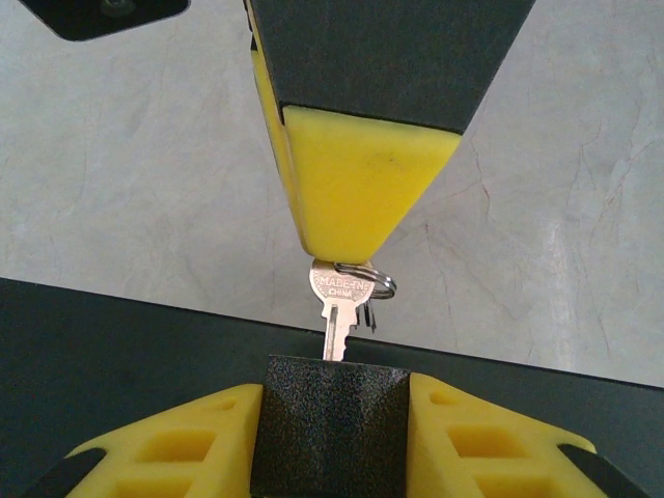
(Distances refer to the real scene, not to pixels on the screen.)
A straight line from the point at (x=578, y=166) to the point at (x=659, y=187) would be 0.060 m long.
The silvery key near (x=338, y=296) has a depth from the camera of 0.099 m.
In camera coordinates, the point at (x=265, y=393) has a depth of 0.087 m.
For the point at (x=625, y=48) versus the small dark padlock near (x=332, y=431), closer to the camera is the small dark padlock near (x=332, y=431).
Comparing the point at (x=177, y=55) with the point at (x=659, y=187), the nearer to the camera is the point at (x=659, y=187).
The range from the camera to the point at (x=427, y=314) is 0.276 m.
